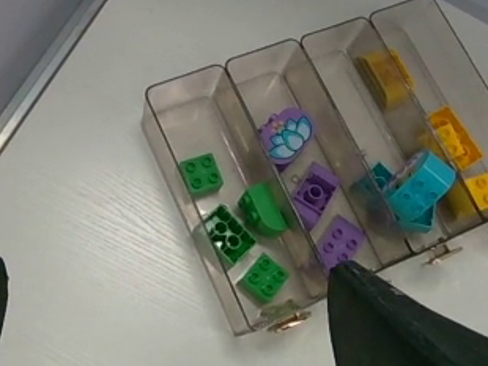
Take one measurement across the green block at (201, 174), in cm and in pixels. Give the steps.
True span ≈ 3.5 cm
Endpoints: (195, 156), (208, 193)
Span in the image = √((208 − 195)² + (193 − 156)²) = 39 px
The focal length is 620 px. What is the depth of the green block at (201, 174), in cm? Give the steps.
Distance = focal length × true span ÷ span in the image = 620 × 3.5 ÷ 39 = 55.6 cm
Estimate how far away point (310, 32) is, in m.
0.649
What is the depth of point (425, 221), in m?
0.564
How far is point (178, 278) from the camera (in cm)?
54.9
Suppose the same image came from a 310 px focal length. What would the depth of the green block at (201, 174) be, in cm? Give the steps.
Distance = focal length × true span ÷ span in the image = 310 × 3.5 ÷ 39 = 27.8 cm
